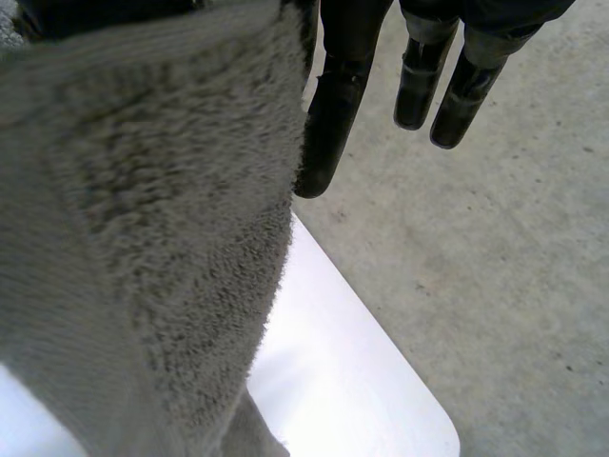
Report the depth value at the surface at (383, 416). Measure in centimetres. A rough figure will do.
The camera is separated from the surface at (383, 416) by 51 centimetres.

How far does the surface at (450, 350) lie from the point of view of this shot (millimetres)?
Measured from the camera, the surface at (450, 350) is 661 millimetres away.

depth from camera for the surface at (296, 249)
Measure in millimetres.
The depth of the surface at (296, 249) is 687 millimetres.

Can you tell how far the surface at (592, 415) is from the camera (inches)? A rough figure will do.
The camera sees the surface at (592, 415) at a depth of 22 inches.

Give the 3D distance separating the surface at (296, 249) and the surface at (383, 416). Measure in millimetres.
As the crow flies, the surface at (296, 249) to the surface at (383, 416) is 305 millimetres.

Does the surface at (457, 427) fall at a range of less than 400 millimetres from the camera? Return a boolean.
False

